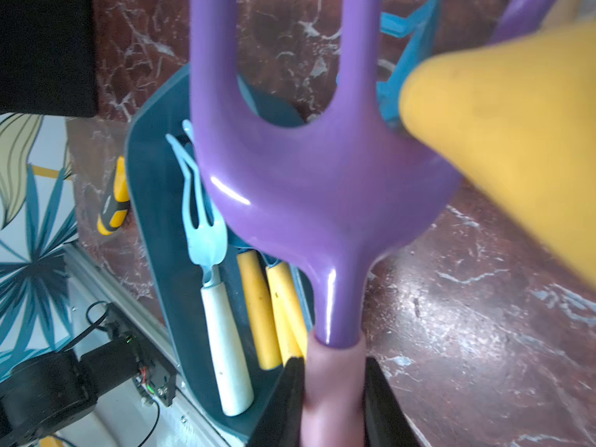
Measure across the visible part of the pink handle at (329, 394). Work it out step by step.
Physical size ≈ 1.6 cm
Edges: (305, 394), (362, 395)
Size in the image = √((362 − 305)² + (395 − 394)²) = 57 px
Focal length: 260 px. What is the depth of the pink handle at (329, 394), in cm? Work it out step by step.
Depth = focal length × physical size ÷ size in the image = 260 × 1.6 ÷ 57 = 7.3 cm
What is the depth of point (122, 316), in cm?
44.6
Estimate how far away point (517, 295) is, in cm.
15.0
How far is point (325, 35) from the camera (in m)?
0.181
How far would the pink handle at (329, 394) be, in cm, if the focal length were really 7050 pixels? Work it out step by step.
Depth = focal length × physical size ÷ size in the image = 7050 × 1.6 ÷ 57 = 197.9 cm
